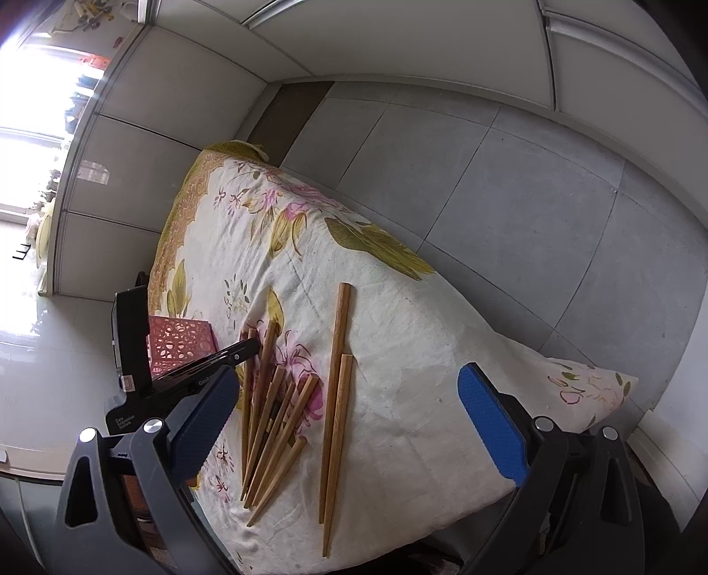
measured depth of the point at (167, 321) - 12.3 inches
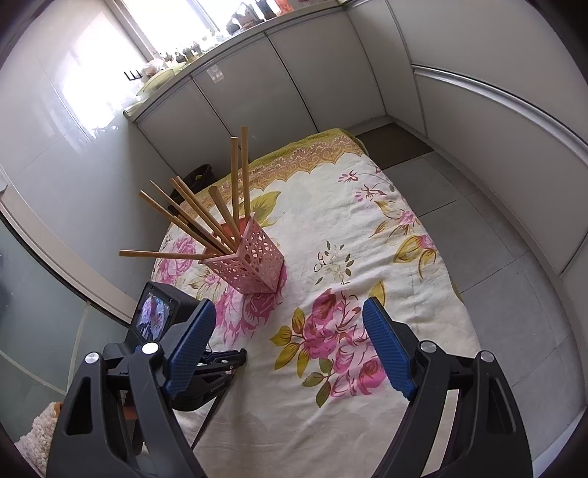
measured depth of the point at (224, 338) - 12.6 inches
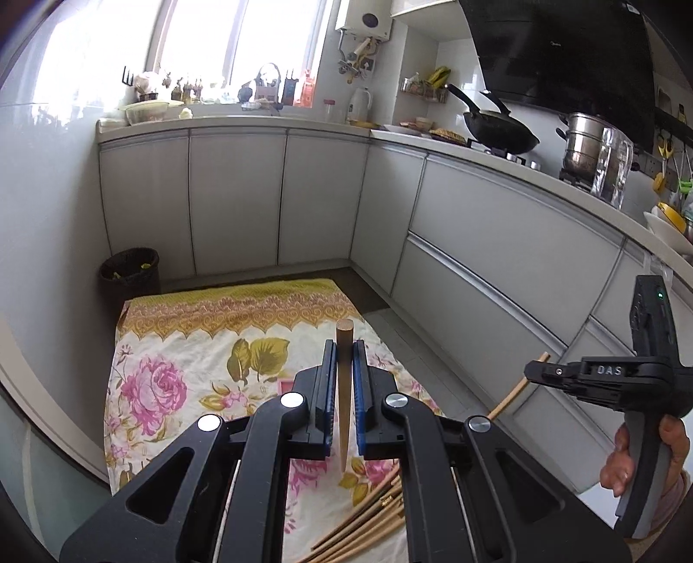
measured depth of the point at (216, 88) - 44.1 inches
